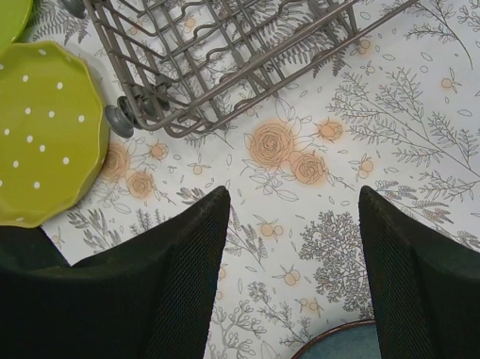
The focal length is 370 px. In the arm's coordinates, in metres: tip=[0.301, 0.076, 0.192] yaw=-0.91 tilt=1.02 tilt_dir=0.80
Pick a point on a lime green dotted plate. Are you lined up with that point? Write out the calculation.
Lime green dotted plate: pixel (52, 133)
Spot straight below the gripper: (340, 194)
Gap right in the image ~ -0.303 m
Gap up in the image ~ 0.063 m
Image right, in the arm's axes = (cos(yaw), sin(yaw)) = (cos(-0.91), sin(-0.91)) = (0.614, -0.790)
Image up, in the arm's axes = (-sin(yaw), cos(yaw)) = (0.790, 0.614)
Move = gap right * image right + gap up * image up = -0.303 * (0.614, -0.790) + 0.063 * (0.790, 0.614) = (-0.136, 0.278) m
New position = tip + move = (0.301, 0.076) + (-0.136, 0.278) = (0.165, 0.354) m
Distance to move = sqrt((-0.136)**2 + 0.278**2) = 0.309 m
Lined up (within 0.02 m)? 0.309 >= 0.02, so no
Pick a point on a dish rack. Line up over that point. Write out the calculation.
Dish rack: pixel (211, 10)
Spot straight below the gripper: (340, 194)
Gap right in the image ~ -0.120 m
Gap up in the image ~ 0.176 m
Image right, in the arm's axes = (cos(yaw), sin(yaw)) = (cos(-0.91), sin(-0.91)) = (0.614, -0.790)
Image up, in the arm's axes = (-sin(yaw), cos(yaw)) = (0.790, 0.614)
Move = gap right * image right + gap up * image up = -0.120 * (0.614, -0.790) + 0.176 * (0.790, 0.614) = (0.065, 0.203) m
New position = tip + move = (0.301, 0.076) + (0.065, 0.203) = (0.366, 0.279) m
Distance to move = sqrt(0.065**2 + 0.203**2) = 0.213 m
Lined up to begin with (within 0.02 m)? 0.213 >= 0.02, so no
